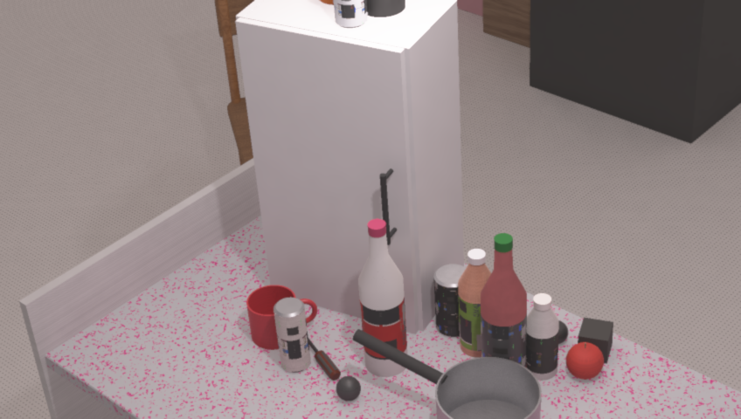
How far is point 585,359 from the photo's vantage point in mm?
2244

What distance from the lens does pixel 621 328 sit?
3.614 m

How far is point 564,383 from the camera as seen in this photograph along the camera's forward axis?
2.275 m

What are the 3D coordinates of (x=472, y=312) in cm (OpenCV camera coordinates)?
(17.5, 17.8, 228.7)

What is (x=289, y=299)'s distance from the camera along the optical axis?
2294 millimetres

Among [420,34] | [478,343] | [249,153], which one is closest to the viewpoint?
[420,34]

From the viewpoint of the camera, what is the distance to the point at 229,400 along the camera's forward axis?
2.292 m

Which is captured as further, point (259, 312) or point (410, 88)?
point (259, 312)

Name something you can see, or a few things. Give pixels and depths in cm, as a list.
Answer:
- block (597, 334): 229.4 cm

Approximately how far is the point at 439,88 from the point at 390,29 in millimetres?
148

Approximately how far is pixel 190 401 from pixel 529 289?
166.9cm

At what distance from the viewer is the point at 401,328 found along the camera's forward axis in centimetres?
227.2

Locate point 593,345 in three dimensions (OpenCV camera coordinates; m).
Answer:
(0.381, 0.232, 2.269)

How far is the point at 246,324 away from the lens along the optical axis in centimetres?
245.7

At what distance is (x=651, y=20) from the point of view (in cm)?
421.4

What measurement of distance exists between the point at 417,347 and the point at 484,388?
185 millimetres

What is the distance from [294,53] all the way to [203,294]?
0.587 m
